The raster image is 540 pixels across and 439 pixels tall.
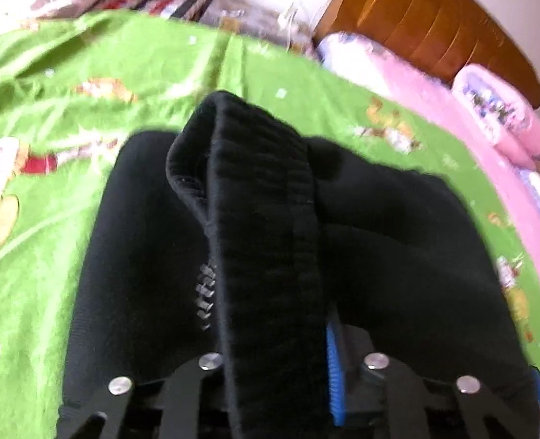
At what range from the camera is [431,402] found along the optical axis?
0.062 meters

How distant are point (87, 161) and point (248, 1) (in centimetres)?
146.9

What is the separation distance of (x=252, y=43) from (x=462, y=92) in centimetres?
147.5

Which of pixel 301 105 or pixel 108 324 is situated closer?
pixel 108 324

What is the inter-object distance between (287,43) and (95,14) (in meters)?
0.917

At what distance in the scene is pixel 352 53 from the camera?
3.435 feet

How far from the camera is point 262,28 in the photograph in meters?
1.042

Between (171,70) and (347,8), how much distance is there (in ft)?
4.298

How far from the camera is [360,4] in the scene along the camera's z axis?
44.91 inches

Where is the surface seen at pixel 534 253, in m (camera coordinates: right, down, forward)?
(0.873, 0.104, 0.710)

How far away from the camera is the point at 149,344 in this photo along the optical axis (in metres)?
0.112

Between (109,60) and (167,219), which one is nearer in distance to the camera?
(167,219)

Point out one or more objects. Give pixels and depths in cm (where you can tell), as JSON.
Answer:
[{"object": "wooden headboard", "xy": [424, 11], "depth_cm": 111.8}, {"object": "black pants", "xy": [259, 213]}, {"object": "pink pillow", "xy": [509, 119], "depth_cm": 105.6}, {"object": "green cartoon blanket", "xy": [5, 115]}]

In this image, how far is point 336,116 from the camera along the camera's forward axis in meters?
0.372

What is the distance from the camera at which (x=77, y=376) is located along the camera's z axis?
0.093 meters

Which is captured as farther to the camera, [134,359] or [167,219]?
[167,219]

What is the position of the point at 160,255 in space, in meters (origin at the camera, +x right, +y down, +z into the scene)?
(-0.053, 0.017, 0.138)

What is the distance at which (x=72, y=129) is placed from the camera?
200 millimetres
